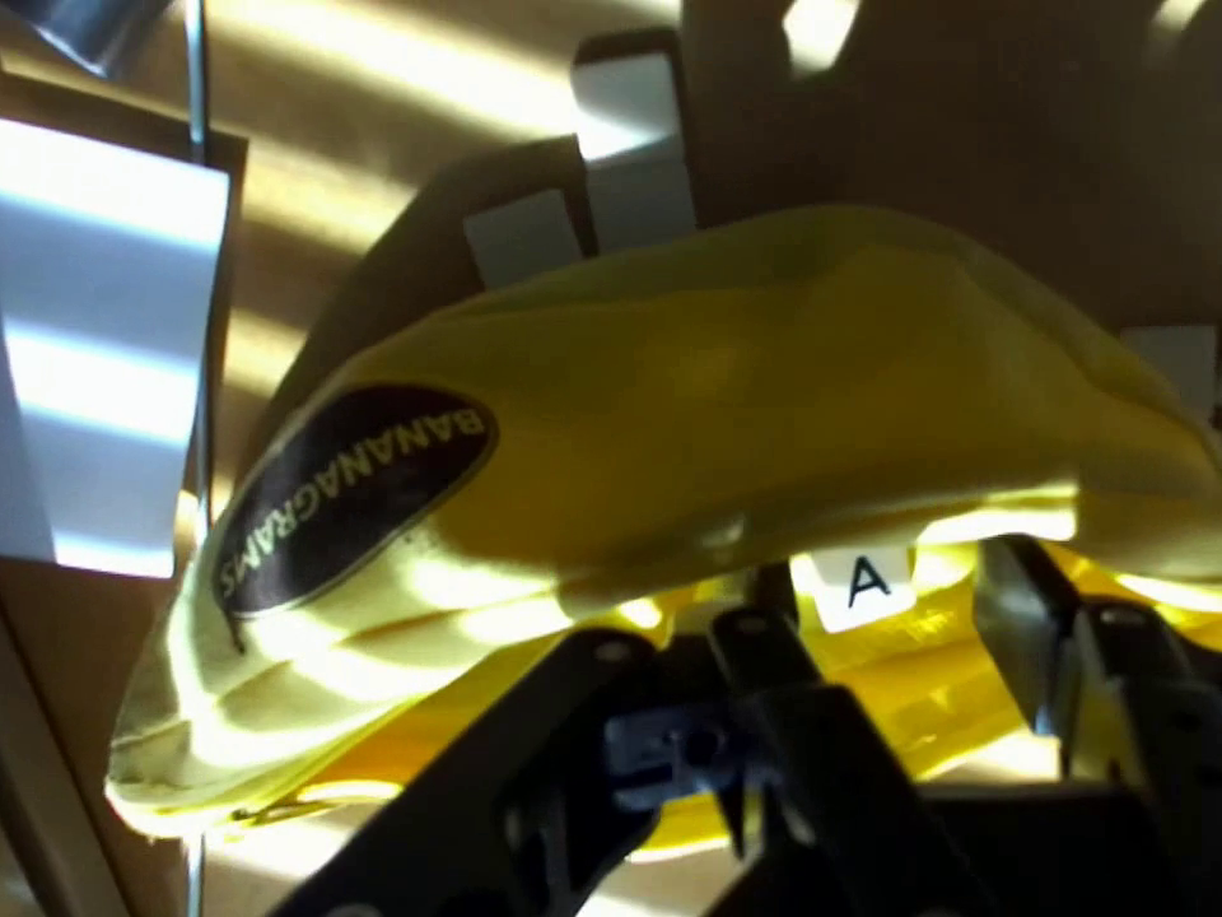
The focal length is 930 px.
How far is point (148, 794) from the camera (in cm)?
14.6
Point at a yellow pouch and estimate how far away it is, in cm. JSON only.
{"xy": [783, 386], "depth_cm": 13.7}
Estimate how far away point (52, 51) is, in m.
0.165
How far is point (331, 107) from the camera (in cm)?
16.9
